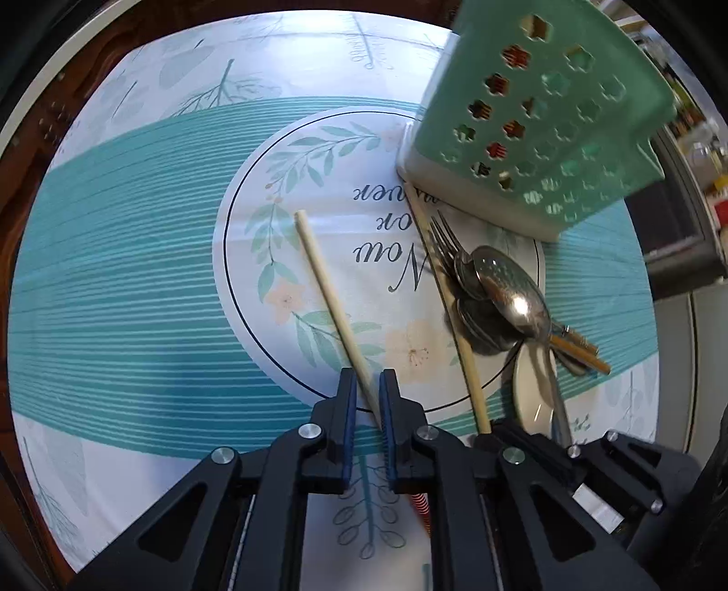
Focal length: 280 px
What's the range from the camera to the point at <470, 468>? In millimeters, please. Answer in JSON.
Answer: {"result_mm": 63}
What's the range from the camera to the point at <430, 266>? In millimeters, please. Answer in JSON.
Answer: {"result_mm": 144}
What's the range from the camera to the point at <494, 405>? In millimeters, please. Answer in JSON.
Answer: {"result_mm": 136}
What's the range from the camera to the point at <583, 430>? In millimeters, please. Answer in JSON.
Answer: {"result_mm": 145}
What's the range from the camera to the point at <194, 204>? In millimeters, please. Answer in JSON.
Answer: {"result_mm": 130}
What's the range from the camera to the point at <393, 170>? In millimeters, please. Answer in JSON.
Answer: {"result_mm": 152}
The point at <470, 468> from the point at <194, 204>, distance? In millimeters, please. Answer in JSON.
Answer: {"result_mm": 174}
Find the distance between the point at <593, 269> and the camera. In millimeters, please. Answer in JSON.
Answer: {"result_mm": 171}
